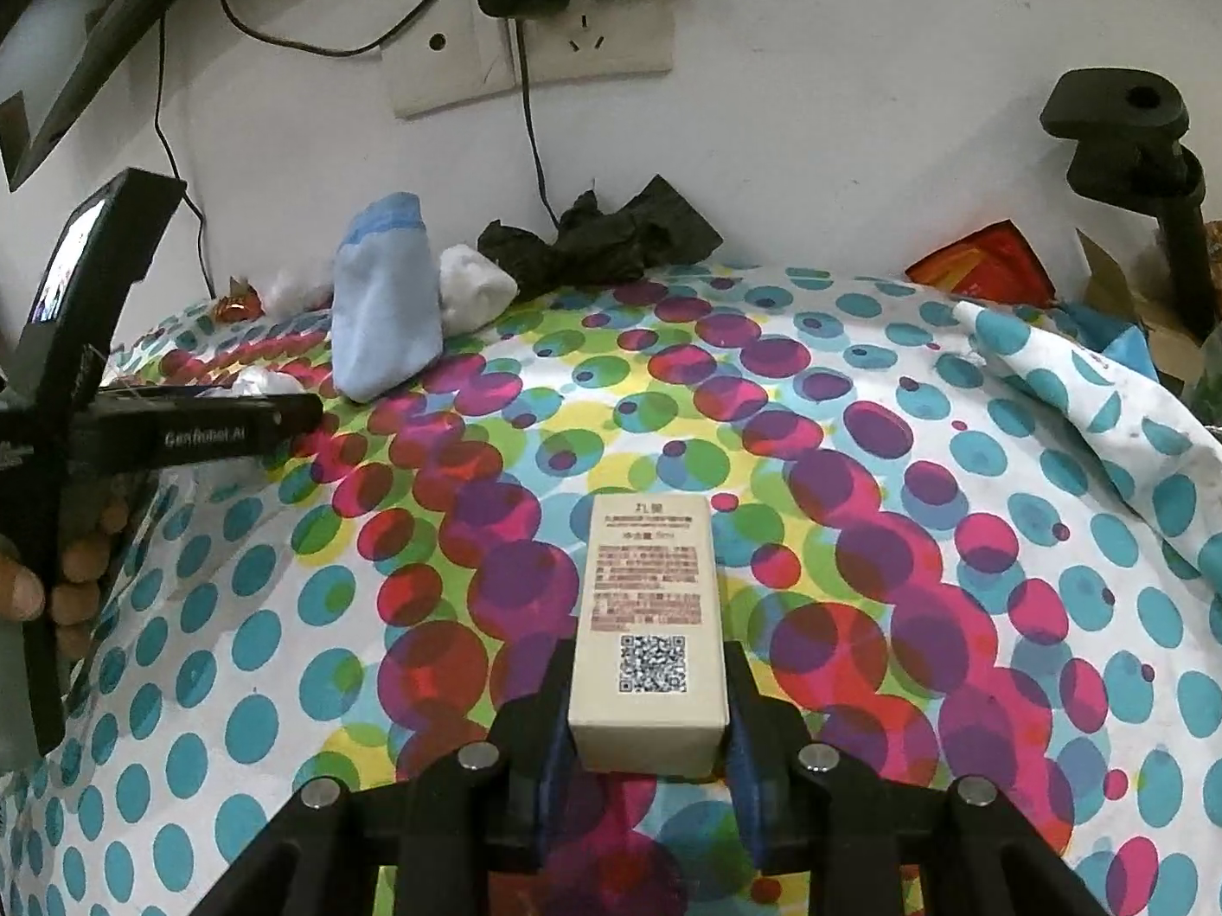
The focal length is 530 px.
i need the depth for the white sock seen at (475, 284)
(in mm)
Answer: 222 mm.
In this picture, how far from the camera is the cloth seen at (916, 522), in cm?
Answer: Depth: 15.3 cm.
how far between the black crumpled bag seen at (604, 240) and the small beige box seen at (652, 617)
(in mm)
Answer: Close to 220 mm.
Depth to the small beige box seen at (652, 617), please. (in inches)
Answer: Roughly 4.2 in from the viewpoint.
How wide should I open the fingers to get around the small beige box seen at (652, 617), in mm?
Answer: About 29 mm across.
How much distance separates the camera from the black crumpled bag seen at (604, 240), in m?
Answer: Approximately 0.252 m.
